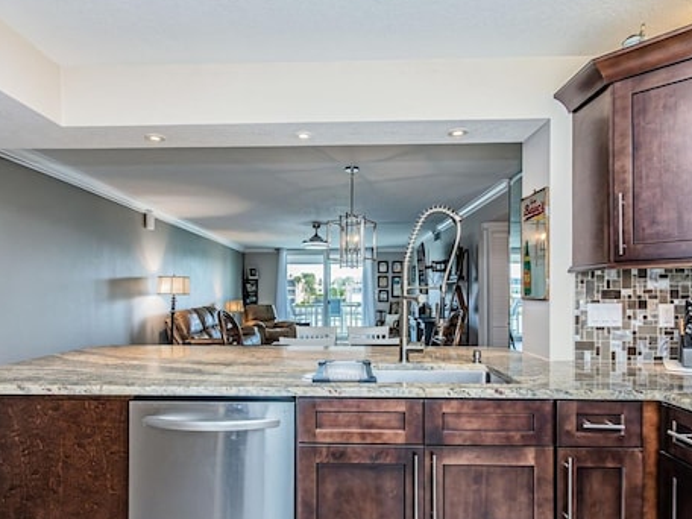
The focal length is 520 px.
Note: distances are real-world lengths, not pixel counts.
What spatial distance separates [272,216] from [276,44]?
5.13 m

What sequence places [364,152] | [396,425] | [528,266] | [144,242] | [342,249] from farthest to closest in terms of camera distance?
[144,242] > [342,249] > [364,152] > [528,266] > [396,425]

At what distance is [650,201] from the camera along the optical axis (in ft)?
6.66

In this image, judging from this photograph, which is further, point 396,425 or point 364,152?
point 364,152

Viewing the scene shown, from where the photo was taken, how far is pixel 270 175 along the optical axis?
4909mm

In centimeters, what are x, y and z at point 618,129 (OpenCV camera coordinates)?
(109, -52, 212)

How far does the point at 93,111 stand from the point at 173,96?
1.39ft

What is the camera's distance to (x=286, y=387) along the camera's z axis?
184 centimetres

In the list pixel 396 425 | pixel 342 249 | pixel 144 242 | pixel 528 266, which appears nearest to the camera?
pixel 396 425

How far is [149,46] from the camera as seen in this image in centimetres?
241

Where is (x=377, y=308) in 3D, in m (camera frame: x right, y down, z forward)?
(0.72, 1.16, 12.11)

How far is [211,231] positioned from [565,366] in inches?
299

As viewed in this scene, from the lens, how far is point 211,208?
22.0 ft

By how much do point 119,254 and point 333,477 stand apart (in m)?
4.66

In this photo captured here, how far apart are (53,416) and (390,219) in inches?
243

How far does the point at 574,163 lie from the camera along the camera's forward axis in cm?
249

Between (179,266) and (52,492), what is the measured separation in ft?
20.2

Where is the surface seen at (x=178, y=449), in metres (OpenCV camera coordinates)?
(-0.60, 0.69, 1.83)

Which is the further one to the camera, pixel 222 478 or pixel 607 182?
pixel 607 182

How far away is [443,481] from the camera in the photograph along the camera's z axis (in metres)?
1.80

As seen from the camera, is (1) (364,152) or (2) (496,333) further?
(2) (496,333)

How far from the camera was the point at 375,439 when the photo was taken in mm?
1822

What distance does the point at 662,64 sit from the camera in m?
2.00
